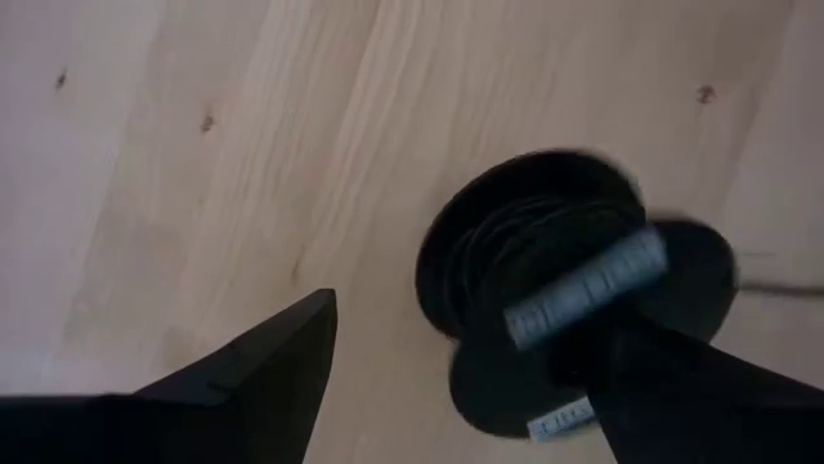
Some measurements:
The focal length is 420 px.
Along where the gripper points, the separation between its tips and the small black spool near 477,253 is 0.2 in.
